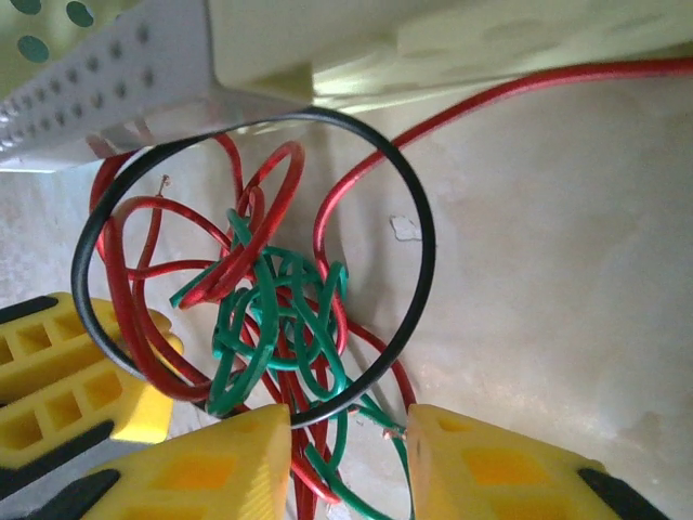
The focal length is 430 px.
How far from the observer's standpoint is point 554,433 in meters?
0.108

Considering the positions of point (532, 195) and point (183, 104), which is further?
point (532, 195)

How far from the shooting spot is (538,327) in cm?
10.6

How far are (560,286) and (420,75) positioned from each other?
0.194ft

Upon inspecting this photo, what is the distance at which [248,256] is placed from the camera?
103mm

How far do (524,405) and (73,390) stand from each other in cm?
13.6

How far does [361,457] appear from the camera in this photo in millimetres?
151

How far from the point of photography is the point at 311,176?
0.145 metres

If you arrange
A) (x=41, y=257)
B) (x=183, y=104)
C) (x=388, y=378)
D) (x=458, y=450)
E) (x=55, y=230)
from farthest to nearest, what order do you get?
(x=41, y=257), (x=55, y=230), (x=388, y=378), (x=458, y=450), (x=183, y=104)

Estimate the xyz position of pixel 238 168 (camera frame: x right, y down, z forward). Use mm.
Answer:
(-41, -36, 160)

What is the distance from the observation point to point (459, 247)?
116 millimetres

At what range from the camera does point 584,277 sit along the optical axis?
0.098 m

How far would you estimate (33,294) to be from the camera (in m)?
0.355

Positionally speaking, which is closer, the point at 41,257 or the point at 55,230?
the point at 55,230

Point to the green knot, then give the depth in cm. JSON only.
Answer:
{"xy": [270, 325], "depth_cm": 10.9}

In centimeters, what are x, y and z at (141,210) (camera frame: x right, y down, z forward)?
(-10.7, -2.8, 22.0)

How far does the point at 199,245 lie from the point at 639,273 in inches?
6.47

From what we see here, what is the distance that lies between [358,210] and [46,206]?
28.0 cm
